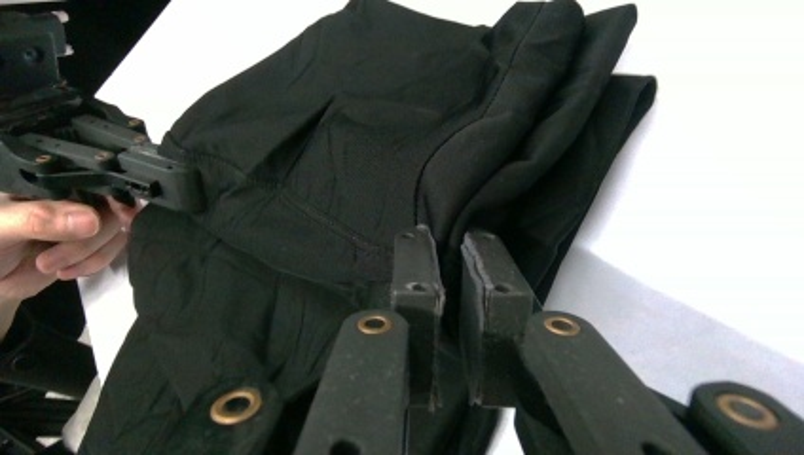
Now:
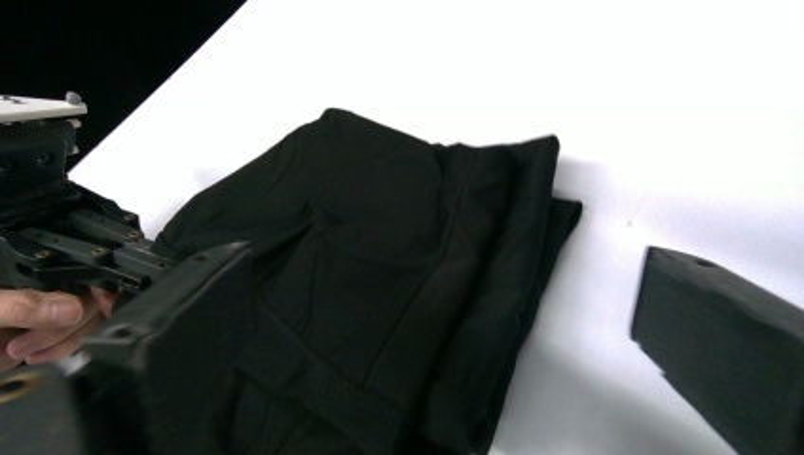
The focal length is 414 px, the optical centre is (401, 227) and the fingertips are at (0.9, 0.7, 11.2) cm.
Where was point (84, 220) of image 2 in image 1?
[87, 126]
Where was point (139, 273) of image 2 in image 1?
[147, 178]
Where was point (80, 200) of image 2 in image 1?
[81, 105]
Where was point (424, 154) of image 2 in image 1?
[467, 37]
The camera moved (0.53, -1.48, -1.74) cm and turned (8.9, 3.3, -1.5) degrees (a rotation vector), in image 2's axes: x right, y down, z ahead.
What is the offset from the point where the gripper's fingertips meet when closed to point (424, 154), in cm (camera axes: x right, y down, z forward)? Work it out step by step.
Match in image 1: (467, 37)
Lens distortion: small
Corrected for the turn = (467, 37) rotated by (-8.9, -3.3, 1.5) degrees = (444, 113)
Shift in y = 113 - 154 = -41 px
Pixels from centre = 113 - 227 = -114 px
Depth = (focal length * move down - pixels from centre * move ahead) / shift = (414 * (-1.48) - (-114) * (-1.74)) / (-41) = (-612.72 - 198.36) / (-41) = -811.08 / (-41) = 19.8 cm
Right of the camera = (x - centre x) * depth / focal length = (424 - 401) * 19.8 / 414 = 1.1 cm
Down from the camera = (y - centre y) * depth / focal length = (154 - 227) * 19.8 / 414 = -3.5 cm
Offset = (right, down, depth) - fingertips = (1.1, -3.5, 19.8) - (0.9, 0.7, 11.2) = (0.2, -4.2, 8.6) cm
Between the fingers? no
